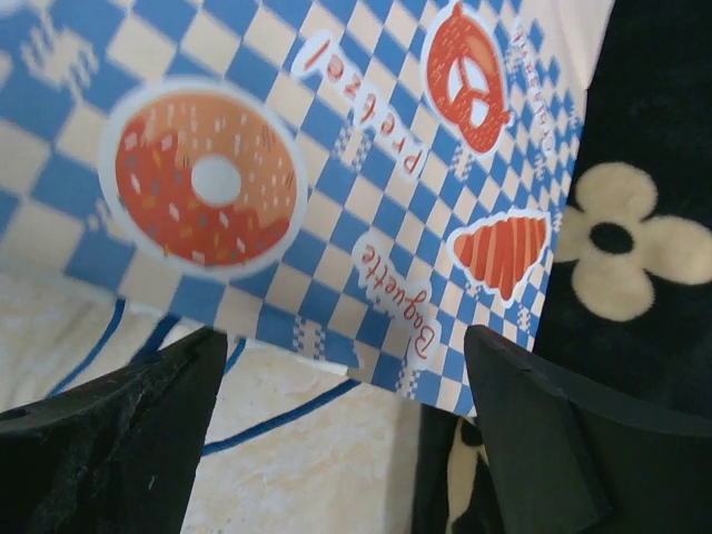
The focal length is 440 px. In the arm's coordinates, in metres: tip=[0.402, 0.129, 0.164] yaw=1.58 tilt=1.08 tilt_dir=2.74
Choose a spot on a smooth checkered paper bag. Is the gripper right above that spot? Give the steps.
Smooth checkered paper bag: pixel (327, 180)
Spot straight below the gripper: (344, 329)
Offset right in the picture ≈ -0.018 m
Offset up in the picture ≈ 0.045 m
Picture right, in the arm's axes = (cos(yaw), sin(yaw)) = (cos(1.58), sin(1.58)) = (-0.009, 1.000)
Picture up, in the arm's axes = (-sin(yaw), cos(yaw)) = (-1.000, -0.009)
Move = offset right × picture right + offset up × picture up = -0.018 × (-0.009, 1.000) + 0.045 × (-1.000, -0.009) = (-0.045, -0.018) m
Target = tip + move = (0.402, 0.129) + (-0.045, -0.018) = (0.357, 0.111) m
Distance to move = √((-0.045)² + (-0.018)²) = 0.048 m
Lined up (within 0.02 m)? 0.048 ≥ 0.02, so no
